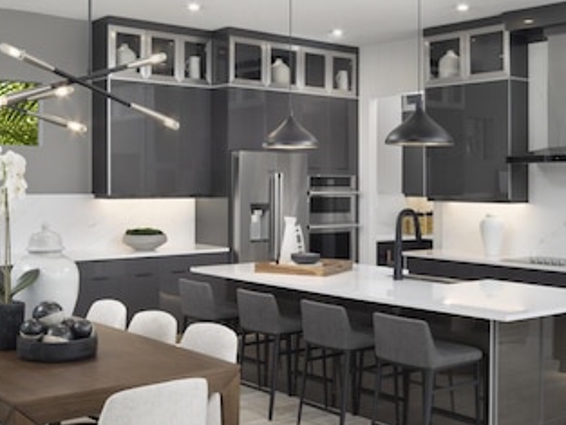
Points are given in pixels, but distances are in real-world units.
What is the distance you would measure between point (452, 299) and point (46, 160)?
14.7 feet

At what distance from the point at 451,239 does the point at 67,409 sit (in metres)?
6.12

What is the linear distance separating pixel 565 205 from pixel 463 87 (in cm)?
144

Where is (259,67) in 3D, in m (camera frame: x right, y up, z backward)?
(-0.24, 1.47, -9.06)

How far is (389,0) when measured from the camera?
7490 mm

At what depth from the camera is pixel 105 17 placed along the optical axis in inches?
321

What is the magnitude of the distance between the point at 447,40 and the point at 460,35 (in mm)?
177

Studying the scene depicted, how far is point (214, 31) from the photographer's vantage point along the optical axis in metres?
8.93

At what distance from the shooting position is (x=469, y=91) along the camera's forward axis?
8180 millimetres

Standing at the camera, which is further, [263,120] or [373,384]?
[263,120]

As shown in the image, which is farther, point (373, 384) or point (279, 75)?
point (279, 75)

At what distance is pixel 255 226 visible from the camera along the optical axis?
8.84 m

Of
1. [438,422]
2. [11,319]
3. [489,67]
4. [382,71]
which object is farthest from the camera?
[382,71]

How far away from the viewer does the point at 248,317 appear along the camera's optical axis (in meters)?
6.04

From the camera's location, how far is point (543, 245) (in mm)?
7968

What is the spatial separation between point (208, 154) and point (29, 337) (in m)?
5.22

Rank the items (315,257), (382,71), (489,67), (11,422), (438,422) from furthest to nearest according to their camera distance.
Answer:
(382,71), (489,67), (315,257), (438,422), (11,422)

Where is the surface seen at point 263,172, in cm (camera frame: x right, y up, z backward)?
(-20, 40, -891)

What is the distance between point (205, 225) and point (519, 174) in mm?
3186

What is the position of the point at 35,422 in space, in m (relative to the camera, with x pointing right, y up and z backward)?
(-0.91, -0.77, -3.23)

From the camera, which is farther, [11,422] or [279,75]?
[279,75]

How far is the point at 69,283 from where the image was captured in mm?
4506

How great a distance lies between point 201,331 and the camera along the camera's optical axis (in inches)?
175
